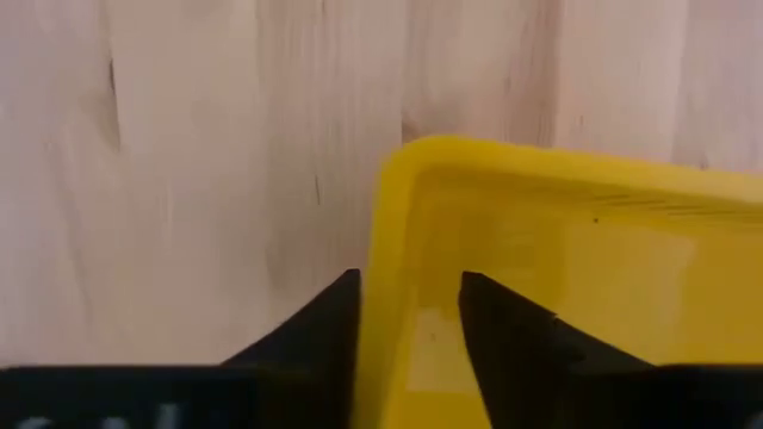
**Describe the move, relative to the hand, that would put the fingertips at the yellow basket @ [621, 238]. In centimeters, please. Count right and down and forward as positive.**
[6.9, -0.4, 2.0]

